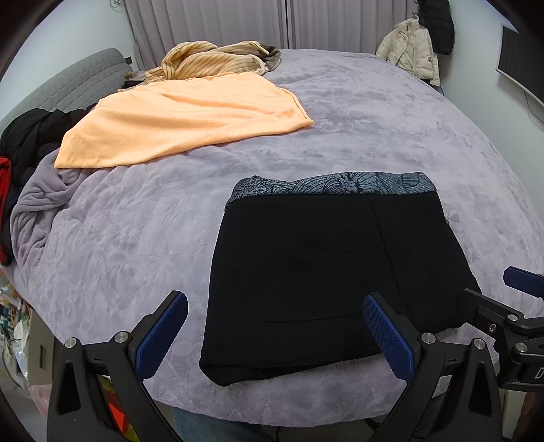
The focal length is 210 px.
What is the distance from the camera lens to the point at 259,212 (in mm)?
220

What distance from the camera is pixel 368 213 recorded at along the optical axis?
20.6 centimetres

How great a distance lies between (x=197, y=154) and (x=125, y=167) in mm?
203

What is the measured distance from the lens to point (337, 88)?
0.51 meters

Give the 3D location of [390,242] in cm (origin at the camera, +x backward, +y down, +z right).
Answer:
(-18.6, 1.0, 11.6)

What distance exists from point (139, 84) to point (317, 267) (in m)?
1.39

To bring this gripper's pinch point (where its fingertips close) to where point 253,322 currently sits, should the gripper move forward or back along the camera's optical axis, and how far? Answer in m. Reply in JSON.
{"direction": "forward", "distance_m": 0.041}

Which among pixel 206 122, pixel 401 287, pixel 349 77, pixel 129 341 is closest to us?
pixel 129 341

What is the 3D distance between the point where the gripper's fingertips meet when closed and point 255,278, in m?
0.06

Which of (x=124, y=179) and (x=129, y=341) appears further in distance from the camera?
(x=124, y=179)

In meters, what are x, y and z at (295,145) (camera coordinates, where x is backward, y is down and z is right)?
(-0.373, -0.163, 0.042)

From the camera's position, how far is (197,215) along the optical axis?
0.30 meters

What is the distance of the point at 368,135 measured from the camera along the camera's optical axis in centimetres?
37.7

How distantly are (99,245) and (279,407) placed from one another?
37.7 centimetres

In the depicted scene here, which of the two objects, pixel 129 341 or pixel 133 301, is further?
pixel 133 301

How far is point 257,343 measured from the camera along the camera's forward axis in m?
0.16

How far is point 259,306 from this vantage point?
176 mm

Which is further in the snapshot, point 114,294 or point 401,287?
point 114,294

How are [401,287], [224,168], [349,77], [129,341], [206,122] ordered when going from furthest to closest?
[349,77] → [206,122] → [224,168] → [401,287] → [129,341]

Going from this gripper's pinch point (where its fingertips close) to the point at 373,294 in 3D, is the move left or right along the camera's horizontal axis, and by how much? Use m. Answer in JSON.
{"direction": "right", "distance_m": 0.056}

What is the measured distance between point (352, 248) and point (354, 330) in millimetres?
77

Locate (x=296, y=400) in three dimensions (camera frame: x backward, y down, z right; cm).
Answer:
(-16.5, 17.3, 2.3)

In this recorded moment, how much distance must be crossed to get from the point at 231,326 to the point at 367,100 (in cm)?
62.9

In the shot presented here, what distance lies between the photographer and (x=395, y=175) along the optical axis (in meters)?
0.23

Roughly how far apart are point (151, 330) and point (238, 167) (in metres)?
0.32

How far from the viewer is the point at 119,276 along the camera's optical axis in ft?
0.82

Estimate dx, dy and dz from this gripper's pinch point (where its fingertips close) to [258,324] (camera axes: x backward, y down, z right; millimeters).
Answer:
(-39, 45, -13)
